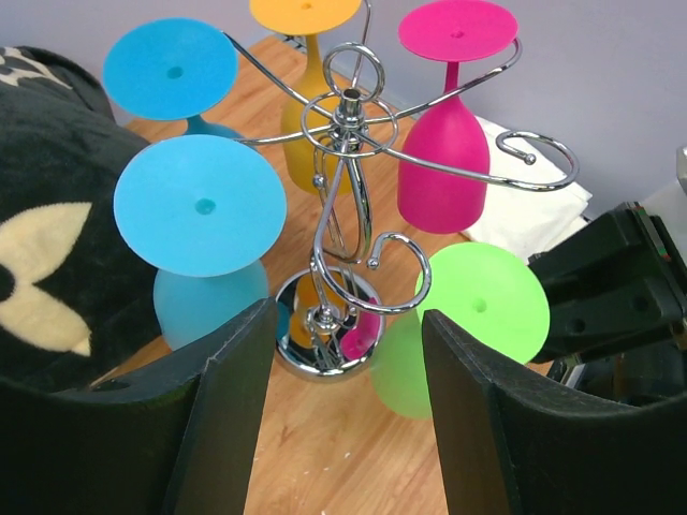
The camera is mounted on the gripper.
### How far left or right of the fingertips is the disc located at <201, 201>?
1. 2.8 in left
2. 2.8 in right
1

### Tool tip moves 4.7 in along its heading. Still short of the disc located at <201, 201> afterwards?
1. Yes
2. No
2

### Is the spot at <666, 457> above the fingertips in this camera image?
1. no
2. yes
1

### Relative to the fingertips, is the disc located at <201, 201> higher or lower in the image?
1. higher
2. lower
1

